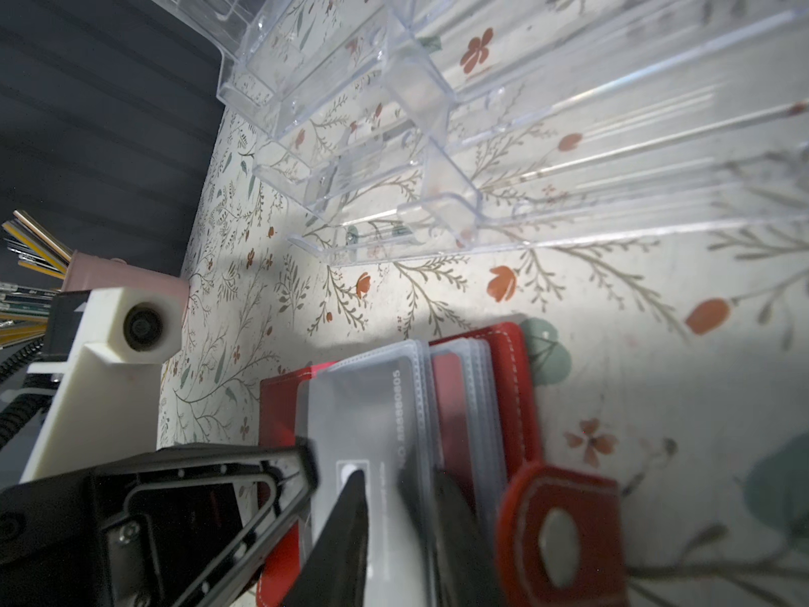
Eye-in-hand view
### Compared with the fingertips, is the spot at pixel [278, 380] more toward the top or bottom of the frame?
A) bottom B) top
B) top

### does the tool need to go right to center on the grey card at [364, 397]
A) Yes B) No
B) No

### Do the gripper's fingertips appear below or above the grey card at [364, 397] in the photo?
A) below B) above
A) below

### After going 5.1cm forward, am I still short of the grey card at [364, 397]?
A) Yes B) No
B) No

